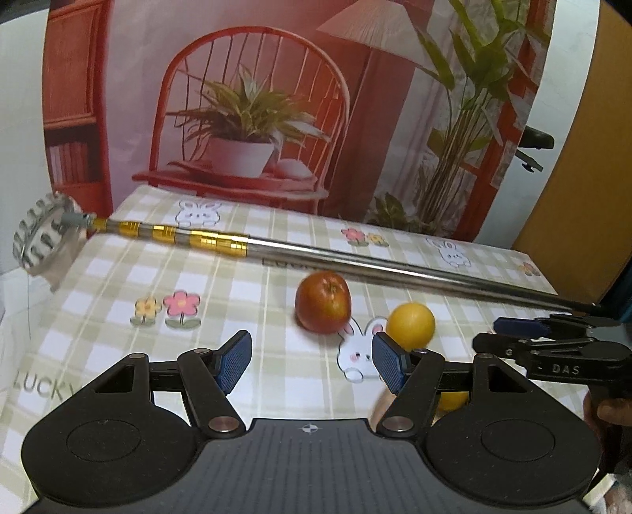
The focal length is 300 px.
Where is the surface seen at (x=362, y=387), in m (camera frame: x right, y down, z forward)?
(0.052, 0.120, 0.275)

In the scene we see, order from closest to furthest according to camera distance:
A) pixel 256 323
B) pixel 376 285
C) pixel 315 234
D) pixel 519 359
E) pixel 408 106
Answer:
pixel 519 359 → pixel 256 323 → pixel 376 285 → pixel 315 234 → pixel 408 106

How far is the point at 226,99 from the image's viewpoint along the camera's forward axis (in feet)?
1.68

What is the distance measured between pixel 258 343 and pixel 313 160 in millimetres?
472

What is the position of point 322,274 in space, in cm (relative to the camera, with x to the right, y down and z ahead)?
(1.3, 0.8, 30.7)

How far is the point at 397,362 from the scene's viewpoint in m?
0.10

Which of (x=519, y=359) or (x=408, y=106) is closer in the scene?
(x=519, y=359)

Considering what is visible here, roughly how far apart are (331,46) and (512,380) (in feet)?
2.01

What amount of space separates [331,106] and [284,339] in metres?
0.49

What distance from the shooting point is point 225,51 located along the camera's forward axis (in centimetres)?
44.2

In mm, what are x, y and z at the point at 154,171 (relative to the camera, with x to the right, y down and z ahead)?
(-358, -218, 585)

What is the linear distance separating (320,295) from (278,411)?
4.67 inches

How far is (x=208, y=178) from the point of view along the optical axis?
62.2 centimetres

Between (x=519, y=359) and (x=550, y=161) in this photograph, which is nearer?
(x=519, y=359)

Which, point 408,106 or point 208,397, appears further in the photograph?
point 408,106

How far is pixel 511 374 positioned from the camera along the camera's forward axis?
74mm

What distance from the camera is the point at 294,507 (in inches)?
1.46

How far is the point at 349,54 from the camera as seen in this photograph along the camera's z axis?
478 millimetres

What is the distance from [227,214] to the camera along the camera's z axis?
1.517ft

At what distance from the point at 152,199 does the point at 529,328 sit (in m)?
0.57

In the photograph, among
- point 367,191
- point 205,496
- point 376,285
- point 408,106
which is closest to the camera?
point 205,496

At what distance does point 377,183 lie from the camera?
2.268 feet

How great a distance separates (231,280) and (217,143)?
37.4 centimetres
